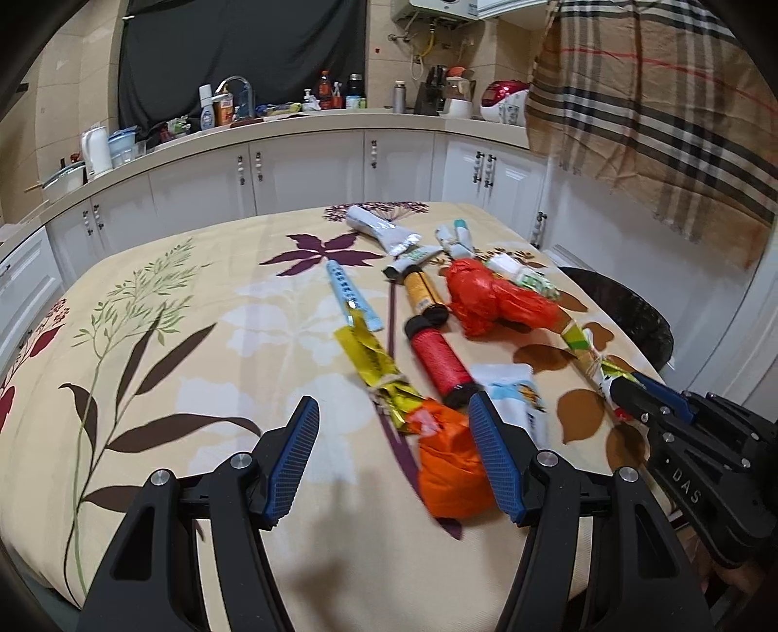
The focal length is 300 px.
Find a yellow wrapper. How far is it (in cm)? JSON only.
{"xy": [374, 365], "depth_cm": 17.5}
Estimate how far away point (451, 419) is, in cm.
12.9
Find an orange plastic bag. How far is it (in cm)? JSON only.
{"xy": [455, 488], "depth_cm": 10.8}
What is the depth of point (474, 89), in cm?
116.4
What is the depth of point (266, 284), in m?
0.273
